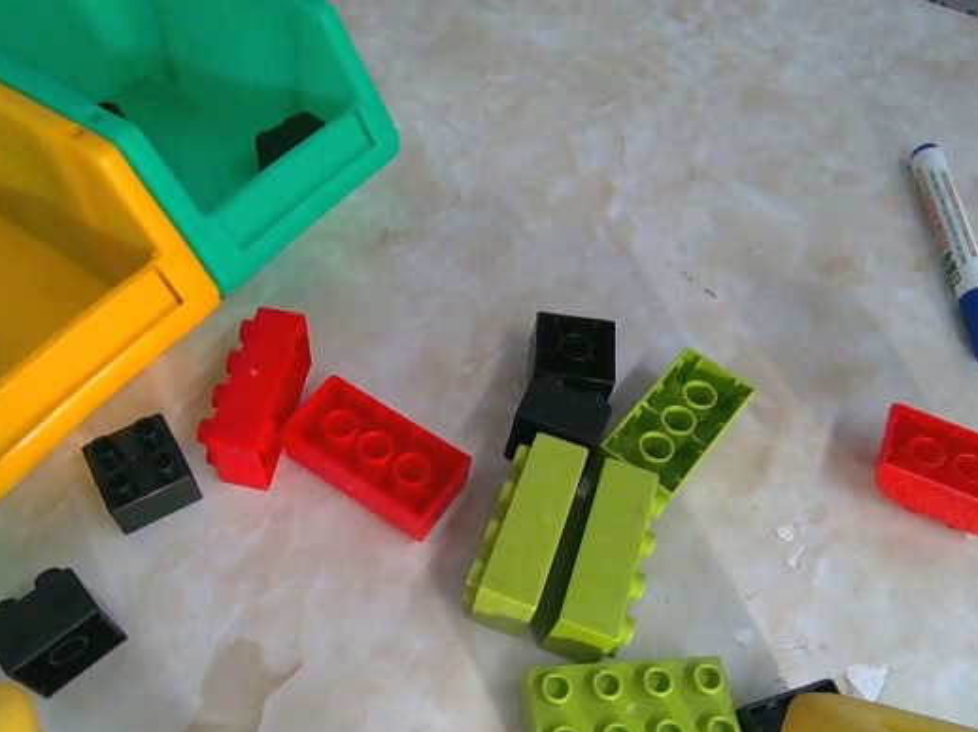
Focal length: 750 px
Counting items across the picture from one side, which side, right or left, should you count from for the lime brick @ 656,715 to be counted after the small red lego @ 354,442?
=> Left
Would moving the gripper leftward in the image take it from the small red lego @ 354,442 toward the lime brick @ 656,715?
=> No
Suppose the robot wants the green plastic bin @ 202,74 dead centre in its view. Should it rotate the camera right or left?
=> Left
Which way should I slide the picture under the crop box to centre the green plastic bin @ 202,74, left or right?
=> Right
